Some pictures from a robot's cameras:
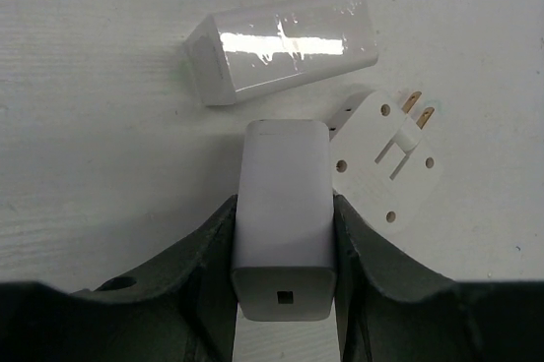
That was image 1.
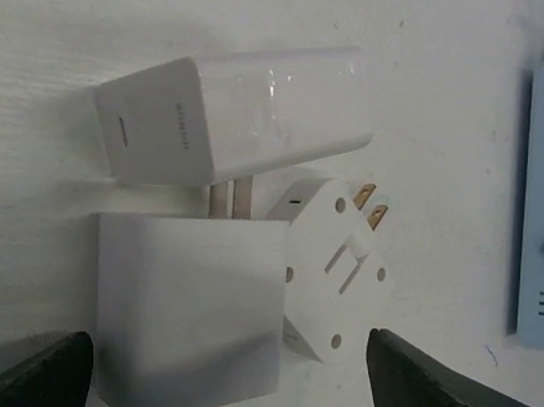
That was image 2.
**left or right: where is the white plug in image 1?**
right

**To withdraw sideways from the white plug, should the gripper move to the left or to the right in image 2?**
right

